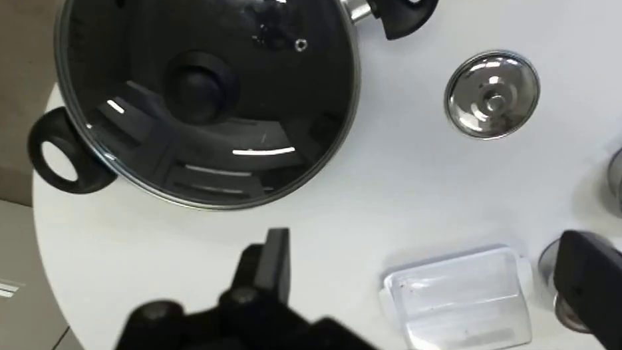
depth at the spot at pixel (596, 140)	51.1 cm
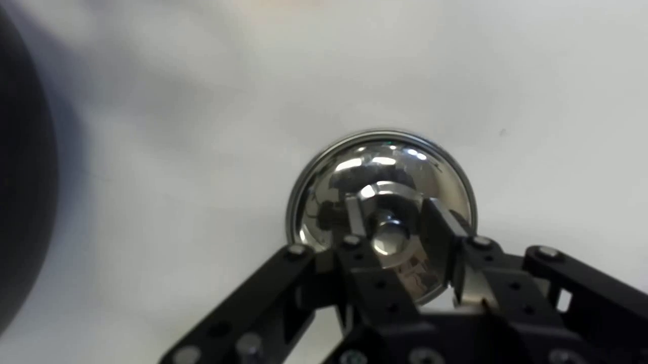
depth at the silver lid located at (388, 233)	18.1 cm
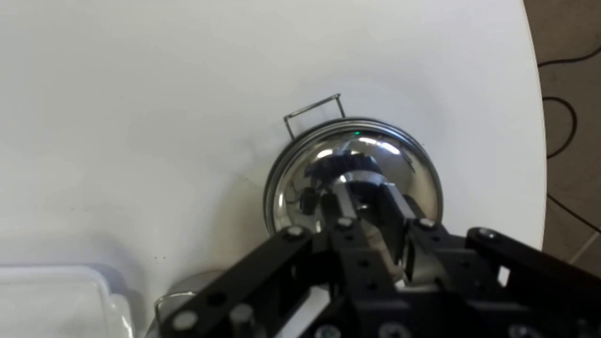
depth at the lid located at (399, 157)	20.2 cm
